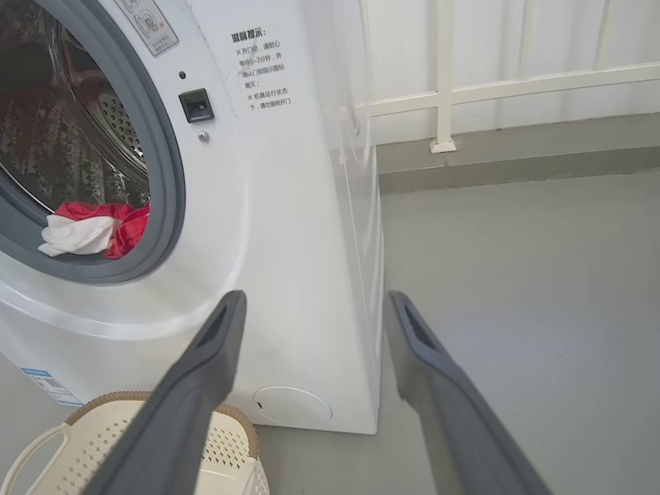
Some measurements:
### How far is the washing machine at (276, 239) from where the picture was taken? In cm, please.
27.0

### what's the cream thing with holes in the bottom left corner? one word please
basket

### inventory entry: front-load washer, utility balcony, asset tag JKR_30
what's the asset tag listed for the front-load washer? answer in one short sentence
the asset tag is JKR_30.

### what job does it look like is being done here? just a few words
loading or unloading laundry

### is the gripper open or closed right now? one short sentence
the gripper is open.

